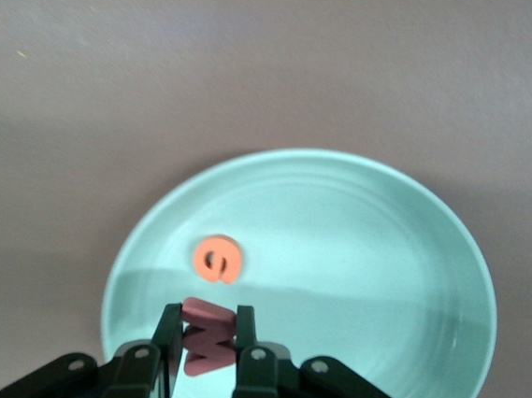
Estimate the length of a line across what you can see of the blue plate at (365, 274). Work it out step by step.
Real size ≈ 18.1 cm
Edges: (128, 238), (494, 306)
Size in the image = √((494 - 128)² + (306 - 238)²) = 372 px
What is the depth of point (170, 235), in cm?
18.8
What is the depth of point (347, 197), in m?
0.18
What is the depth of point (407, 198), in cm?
17.2
